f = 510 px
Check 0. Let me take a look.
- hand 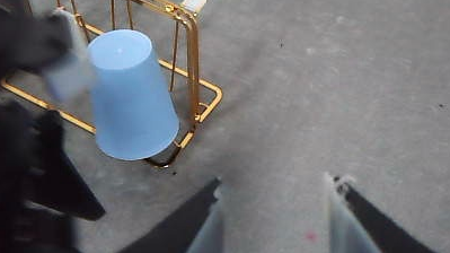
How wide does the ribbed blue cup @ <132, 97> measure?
Approximately 0.070 meters

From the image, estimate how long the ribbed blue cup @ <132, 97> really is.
Approximately 0.125 meters

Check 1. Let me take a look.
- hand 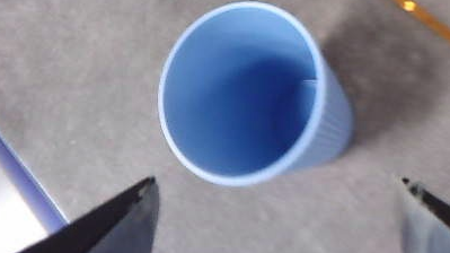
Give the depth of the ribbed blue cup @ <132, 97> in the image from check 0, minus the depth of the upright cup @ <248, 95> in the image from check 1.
0.152 meters

